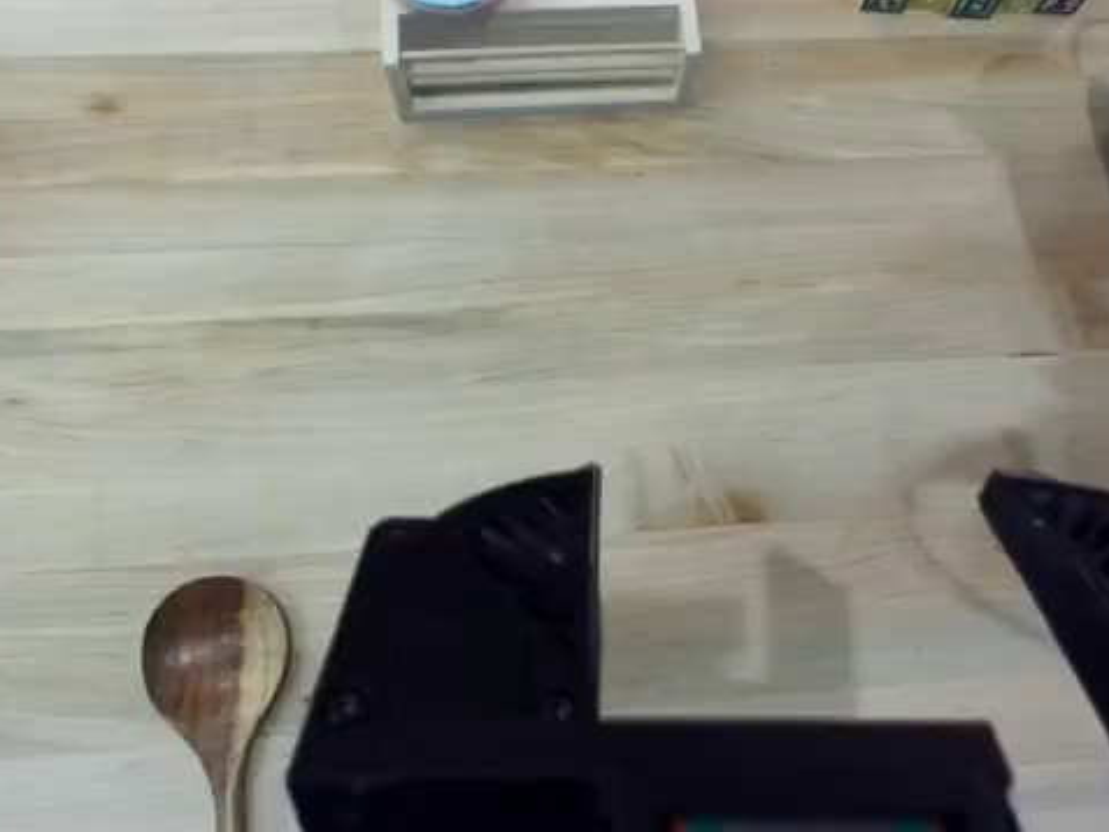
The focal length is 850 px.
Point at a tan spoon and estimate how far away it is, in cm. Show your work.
Position in the image: (217, 644)
Edges: (145, 682), (264, 714)
Size in the image = √((264 - 145)² + (714 - 682)²) = 123 px
True size ≈ 6.2 cm
Depth = focal length × true size / size in the image = 850 × 6.2 / 123 = 42.8 cm
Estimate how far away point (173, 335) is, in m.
0.485
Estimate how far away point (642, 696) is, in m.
0.445
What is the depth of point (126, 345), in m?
0.482
